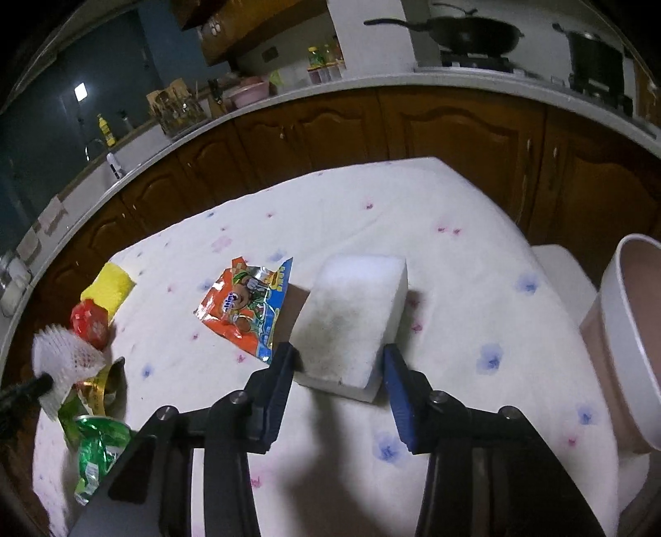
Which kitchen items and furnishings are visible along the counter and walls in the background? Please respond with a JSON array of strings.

["frying pan", "dark pot", "stove", "wooden cabinets", "faucet", "yellow bottle", "pink bowl"]

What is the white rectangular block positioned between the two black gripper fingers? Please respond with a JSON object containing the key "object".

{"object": "sponge"}

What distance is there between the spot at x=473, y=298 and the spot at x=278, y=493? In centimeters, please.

About 16.1 cm.

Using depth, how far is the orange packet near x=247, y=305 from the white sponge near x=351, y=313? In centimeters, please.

Estimated: 7.7 cm.

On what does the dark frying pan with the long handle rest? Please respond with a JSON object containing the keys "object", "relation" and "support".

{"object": "frying pan", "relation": "on", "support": "stove"}

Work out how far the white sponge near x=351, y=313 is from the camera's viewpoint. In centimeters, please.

12.7 cm, roughly.

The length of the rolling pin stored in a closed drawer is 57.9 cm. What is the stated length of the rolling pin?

57.9 cm

